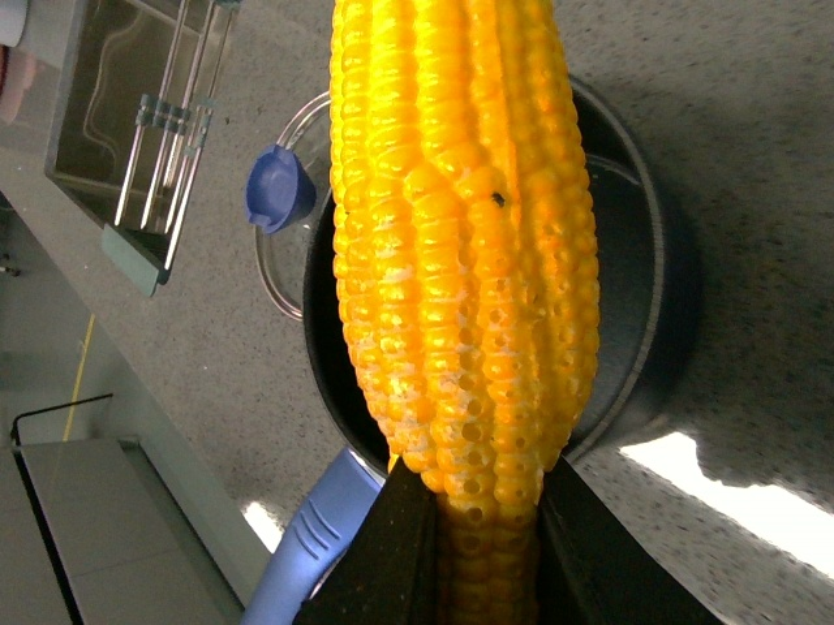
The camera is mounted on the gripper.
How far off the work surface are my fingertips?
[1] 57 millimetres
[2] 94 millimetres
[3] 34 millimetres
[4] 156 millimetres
4
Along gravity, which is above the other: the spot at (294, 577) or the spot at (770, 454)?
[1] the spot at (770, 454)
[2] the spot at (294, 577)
2
